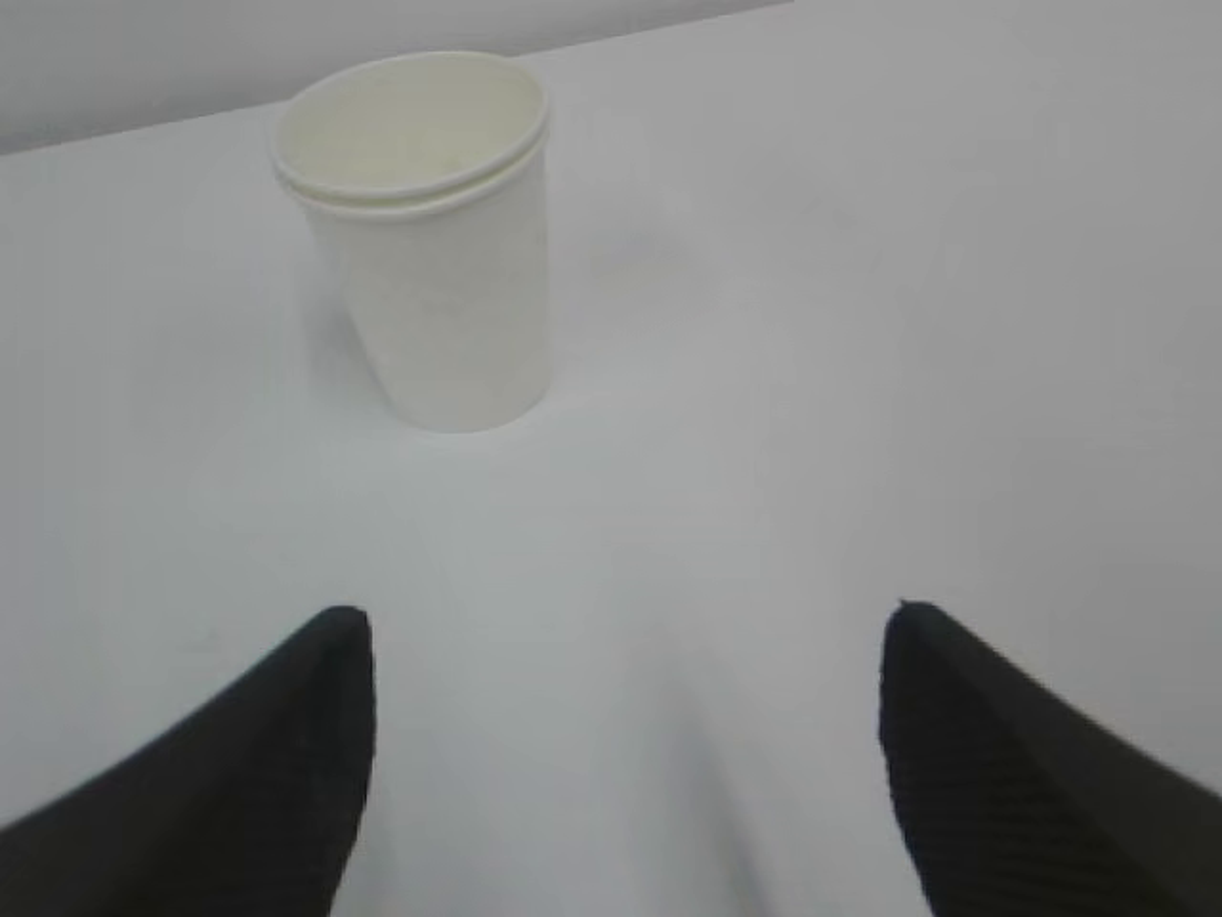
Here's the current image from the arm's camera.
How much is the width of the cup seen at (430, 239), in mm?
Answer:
I'd say 58 mm.
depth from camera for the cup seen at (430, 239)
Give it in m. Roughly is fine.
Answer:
Its depth is about 0.23 m.
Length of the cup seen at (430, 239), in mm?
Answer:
I'd guess 103 mm.
